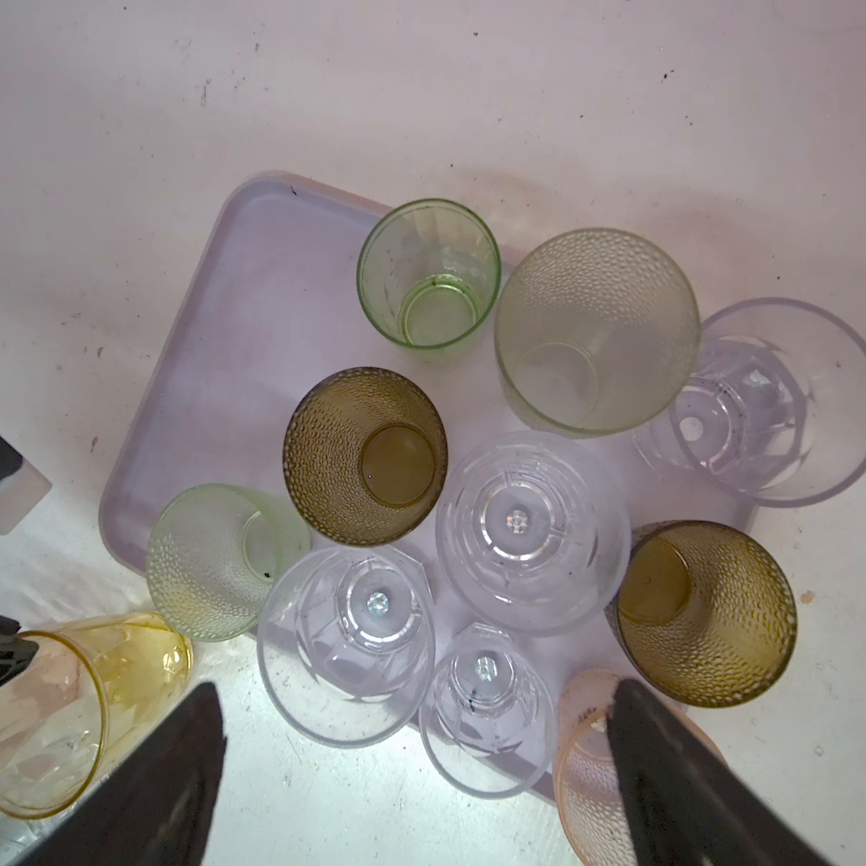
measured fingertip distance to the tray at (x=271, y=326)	11.5 inches
